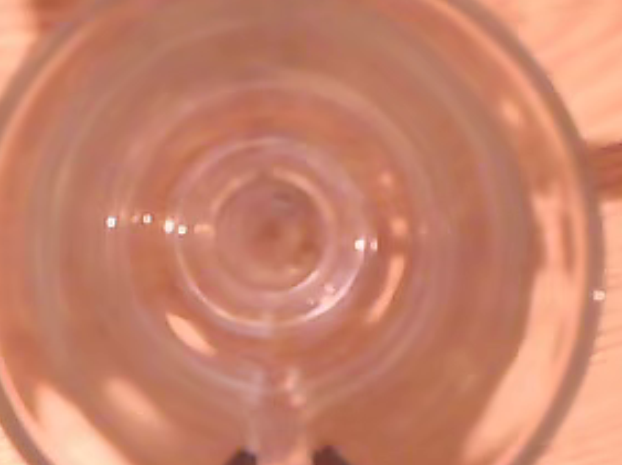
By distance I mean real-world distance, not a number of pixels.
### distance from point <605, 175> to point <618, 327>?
approximately 0.033 metres

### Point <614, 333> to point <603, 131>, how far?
approximately 0.043 metres

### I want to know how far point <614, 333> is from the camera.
approximately 0.217 metres

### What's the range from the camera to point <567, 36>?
approximately 0.211 metres

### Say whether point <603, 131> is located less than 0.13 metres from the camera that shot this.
no

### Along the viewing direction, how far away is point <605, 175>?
approximately 0.214 metres

